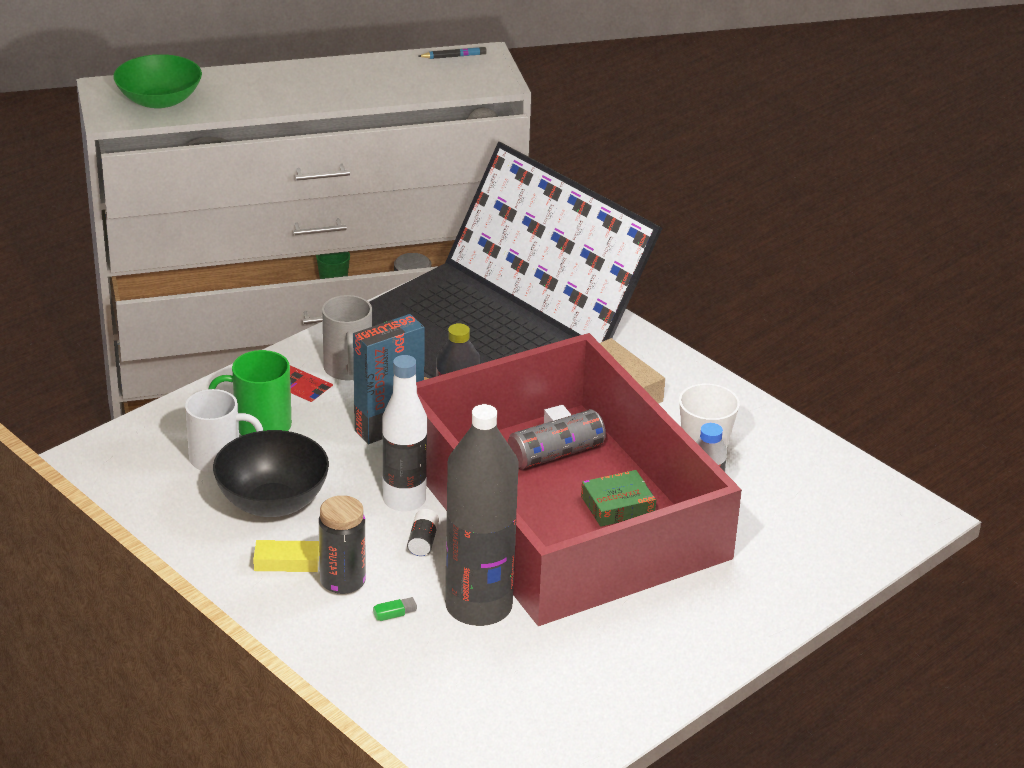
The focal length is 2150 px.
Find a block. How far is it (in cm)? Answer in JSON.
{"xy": [286, 556], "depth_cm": 282.9}
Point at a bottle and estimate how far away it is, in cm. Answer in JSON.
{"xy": [481, 523], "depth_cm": 266.1}
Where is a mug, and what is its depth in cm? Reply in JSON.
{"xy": [212, 425], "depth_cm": 295.3}
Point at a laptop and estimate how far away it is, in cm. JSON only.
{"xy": [528, 265], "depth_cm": 333.5}
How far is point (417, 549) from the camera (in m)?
2.86
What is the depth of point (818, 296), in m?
4.97
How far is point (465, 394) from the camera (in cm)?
302.4
